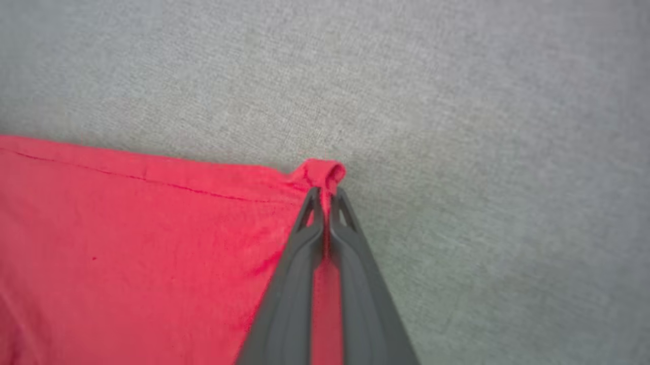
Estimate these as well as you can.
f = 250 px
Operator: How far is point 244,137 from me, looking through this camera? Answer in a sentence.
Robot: The range from the camera to point 244,137 is 5.7 inches.
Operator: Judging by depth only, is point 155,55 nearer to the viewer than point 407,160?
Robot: no
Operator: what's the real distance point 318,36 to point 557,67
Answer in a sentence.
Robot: The 3D distance between point 318,36 and point 557,67 comes to 5.3 inches.
